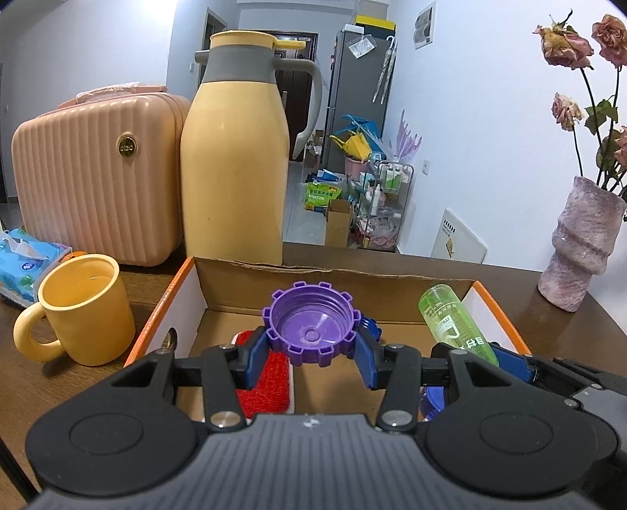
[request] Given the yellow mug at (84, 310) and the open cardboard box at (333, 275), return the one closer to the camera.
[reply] I'd say the yellow mug.
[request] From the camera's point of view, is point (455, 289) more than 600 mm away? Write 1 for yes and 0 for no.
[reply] 0
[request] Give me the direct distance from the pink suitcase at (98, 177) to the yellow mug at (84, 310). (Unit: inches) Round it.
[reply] That's roughly 7 in.
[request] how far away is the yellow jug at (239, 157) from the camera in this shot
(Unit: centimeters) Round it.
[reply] It's 30 cm away.
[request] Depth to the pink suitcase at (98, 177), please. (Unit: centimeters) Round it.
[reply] I'd say 28 cm.
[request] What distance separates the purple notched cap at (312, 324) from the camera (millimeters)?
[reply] Maybe 162 mm.
